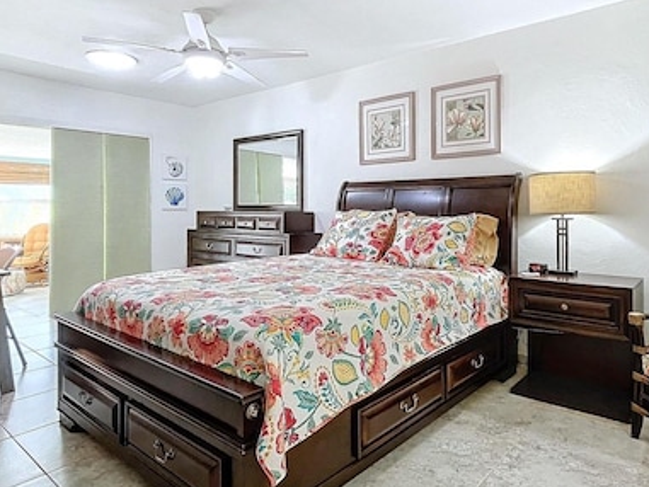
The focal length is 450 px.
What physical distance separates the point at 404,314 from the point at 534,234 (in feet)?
5.59

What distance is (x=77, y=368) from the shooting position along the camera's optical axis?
2.56 metres

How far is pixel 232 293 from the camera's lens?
2.28m

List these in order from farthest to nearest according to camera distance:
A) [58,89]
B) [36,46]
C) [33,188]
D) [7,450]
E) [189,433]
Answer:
[33,188] > [58,89] > [36,46] > [7,450] > [189,433]

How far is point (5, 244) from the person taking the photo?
26.3ft

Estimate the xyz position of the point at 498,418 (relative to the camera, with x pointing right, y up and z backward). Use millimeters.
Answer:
(1040, -1015, -2659)

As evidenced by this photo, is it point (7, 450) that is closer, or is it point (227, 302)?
point (227, 302)

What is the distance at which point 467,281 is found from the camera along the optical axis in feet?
9.00

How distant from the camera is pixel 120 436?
88.0 inches

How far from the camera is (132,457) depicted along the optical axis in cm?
218

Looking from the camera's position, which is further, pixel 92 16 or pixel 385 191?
pixel 385 191

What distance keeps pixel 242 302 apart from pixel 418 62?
2.93 m

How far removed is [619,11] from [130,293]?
3.54 metres

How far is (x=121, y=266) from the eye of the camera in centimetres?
599

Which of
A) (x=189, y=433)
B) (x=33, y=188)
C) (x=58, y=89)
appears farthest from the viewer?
(x=33, y=188)

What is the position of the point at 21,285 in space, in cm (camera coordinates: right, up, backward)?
(-455, -57, -741)

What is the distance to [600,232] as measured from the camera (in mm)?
3012

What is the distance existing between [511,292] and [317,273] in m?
1.32

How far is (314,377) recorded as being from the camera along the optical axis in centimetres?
177

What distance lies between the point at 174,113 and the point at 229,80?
61.5 inches

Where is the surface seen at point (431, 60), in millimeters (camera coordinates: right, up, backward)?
(980, 1661, -3813)

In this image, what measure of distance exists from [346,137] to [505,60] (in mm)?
1755

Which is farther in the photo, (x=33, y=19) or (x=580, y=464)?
(x=33, y=19)
